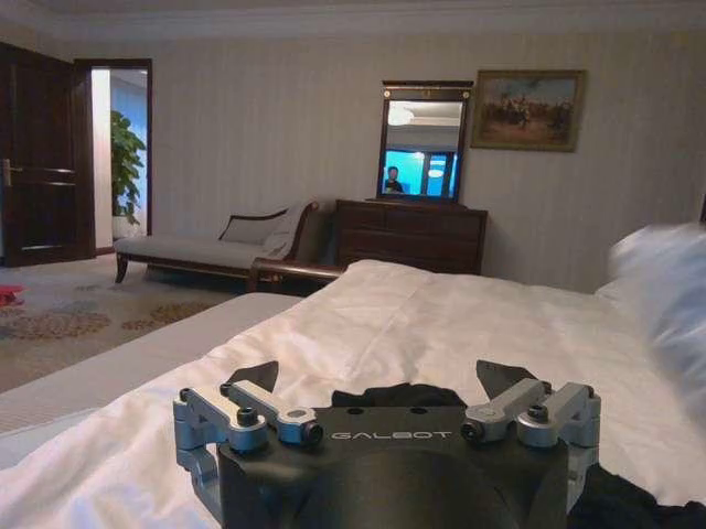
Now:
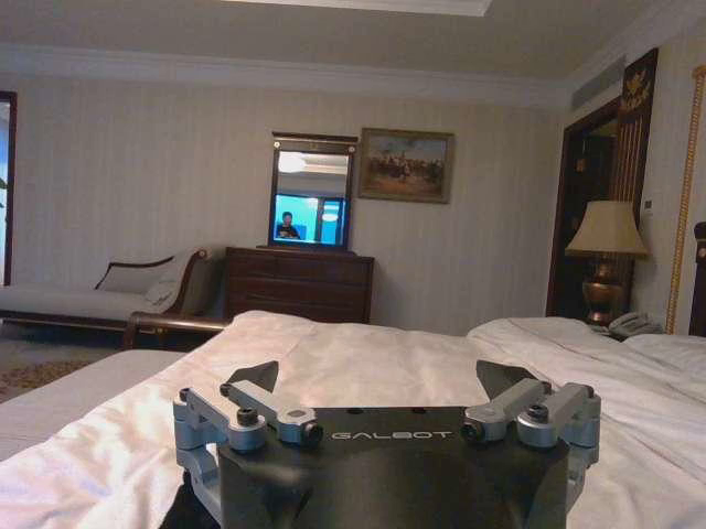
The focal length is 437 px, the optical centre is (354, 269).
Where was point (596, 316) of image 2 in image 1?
out of view
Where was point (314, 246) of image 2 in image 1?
[424, 199]
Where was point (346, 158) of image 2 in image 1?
[460, 105]
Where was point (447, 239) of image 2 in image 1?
[570, 191]
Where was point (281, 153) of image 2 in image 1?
[391, 103]
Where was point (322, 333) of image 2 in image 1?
[439, 283]
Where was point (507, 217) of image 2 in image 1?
[647, 165]
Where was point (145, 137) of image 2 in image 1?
[260, 93]
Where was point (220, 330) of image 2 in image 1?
[334, 277]
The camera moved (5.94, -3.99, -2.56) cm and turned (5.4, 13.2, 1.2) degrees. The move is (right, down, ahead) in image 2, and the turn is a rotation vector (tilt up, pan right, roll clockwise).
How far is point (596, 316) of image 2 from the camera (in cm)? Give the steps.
Match in image 1: out of view, so can't triangulate
Depth: about 245.7 cm
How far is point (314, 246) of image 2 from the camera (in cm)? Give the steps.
Match in image 1: (424, 199)
Lens distortion: small
Without the rotation = (424, 199) rotated by (-5.4, -13.2, -1.2) degrees = (321, 241)
Parallax in x = 321 - 314 = 7 px, too small to triangulate
Depth: about 368.9 cm
